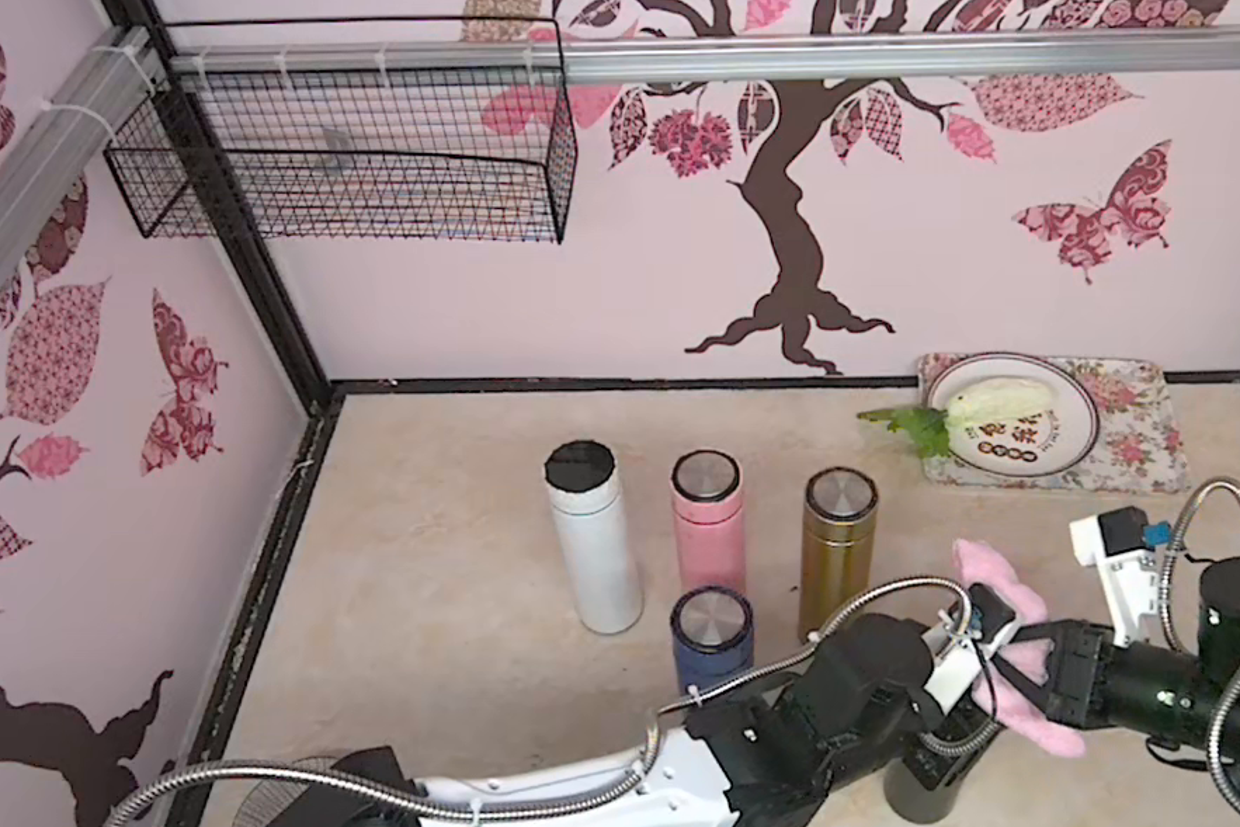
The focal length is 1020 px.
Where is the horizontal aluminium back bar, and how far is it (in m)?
(198, 59), 0.917 m
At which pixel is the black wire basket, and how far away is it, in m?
(431, 129), 0.960 m
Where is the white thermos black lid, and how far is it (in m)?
(582, 482), 0.848 m
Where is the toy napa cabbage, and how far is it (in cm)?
(1013, 420), 117.8 cm
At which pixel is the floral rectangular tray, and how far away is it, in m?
(1136, 447), 1.175 m
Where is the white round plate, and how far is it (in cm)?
(1076, 406), 118.5 cm
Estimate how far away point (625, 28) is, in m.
0.942
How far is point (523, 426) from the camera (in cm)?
120.6
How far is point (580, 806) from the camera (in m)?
0.507
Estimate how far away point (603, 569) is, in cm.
94.3
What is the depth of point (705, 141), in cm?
104.6
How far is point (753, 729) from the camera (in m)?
0.615
